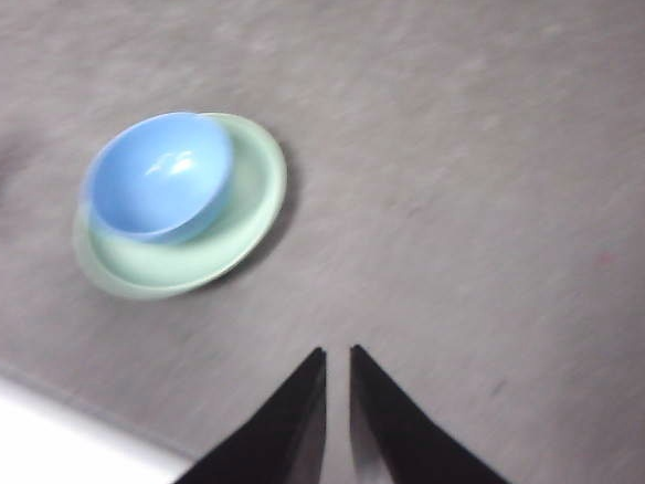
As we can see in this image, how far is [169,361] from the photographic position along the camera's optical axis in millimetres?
427

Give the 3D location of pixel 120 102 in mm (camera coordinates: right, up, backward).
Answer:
(-237, 165, -596)

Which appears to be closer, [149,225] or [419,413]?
[419,413]

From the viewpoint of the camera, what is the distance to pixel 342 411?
380 mm

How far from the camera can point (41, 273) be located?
1.630 feet

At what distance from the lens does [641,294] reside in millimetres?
383

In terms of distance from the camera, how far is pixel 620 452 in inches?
13.20

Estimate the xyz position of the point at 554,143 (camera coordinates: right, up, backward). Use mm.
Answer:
(218, 93, -463)

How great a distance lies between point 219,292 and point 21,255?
0.723 feet

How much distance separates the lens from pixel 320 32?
1.949ft

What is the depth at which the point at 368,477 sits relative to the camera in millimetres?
94

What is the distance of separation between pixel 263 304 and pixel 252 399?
8.0 centimetres

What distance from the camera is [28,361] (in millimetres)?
451

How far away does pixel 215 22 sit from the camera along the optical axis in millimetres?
637

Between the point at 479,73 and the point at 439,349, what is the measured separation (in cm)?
30.1

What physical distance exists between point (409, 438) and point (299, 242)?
1.258 ft

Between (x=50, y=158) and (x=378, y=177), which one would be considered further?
(x=50, y=158)

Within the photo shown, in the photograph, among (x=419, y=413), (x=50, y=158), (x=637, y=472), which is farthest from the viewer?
(x=50, y=158)

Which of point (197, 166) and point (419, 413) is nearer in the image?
point (419, 413)

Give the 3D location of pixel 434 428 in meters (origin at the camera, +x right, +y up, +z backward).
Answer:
(0.019, -0.031, -0.083)

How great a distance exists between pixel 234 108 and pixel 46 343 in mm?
300

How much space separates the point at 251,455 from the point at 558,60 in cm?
54.9

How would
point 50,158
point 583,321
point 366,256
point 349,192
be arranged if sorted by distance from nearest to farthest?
point 583,321
point 366,256
point 349,192
point 50,158
